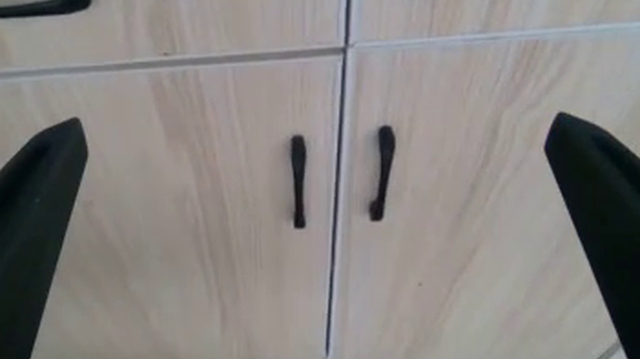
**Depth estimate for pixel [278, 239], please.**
72 cm.

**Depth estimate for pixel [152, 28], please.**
41 cm.

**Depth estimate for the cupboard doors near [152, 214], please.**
64 cm.

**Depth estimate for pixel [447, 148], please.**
61 cm.

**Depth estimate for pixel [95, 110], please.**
48 cm.

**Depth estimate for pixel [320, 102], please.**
51 cm.

